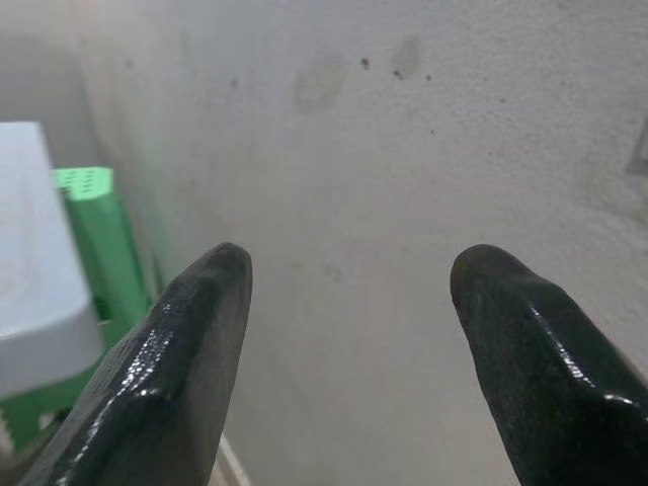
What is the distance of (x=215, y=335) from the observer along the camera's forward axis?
6.9 cm

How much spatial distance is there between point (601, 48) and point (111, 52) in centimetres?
102.6

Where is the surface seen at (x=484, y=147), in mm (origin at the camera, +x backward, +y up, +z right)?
(-221, 49, 86)

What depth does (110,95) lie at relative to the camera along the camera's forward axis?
1.013 m

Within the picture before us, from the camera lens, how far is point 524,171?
206mm

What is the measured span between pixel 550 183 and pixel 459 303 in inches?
5.14

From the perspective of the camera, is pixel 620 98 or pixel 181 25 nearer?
pixel 620 98

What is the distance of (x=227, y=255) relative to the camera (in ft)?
0.298

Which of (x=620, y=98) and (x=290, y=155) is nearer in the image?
(x=620, y=98)

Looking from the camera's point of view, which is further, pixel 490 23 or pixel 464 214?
pixel 464 214

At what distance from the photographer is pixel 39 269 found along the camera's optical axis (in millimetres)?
287

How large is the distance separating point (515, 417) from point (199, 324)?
57mm

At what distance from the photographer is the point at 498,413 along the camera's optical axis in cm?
7.9

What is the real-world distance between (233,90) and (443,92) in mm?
285

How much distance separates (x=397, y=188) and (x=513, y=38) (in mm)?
113

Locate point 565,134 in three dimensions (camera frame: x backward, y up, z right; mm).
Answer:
(-186, 48, 110)

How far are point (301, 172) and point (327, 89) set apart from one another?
83 millimetres

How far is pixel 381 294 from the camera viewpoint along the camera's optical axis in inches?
12.58

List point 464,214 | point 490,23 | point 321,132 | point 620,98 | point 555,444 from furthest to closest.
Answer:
point 321,132
point 464,214
point 490,23
point 620,98
point 555,444

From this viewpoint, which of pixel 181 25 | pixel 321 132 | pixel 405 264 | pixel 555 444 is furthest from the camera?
pixel 181 25

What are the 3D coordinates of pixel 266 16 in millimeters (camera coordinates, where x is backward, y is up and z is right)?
(-362, 197, -52)

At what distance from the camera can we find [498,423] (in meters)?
0.080

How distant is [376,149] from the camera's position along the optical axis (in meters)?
0.289
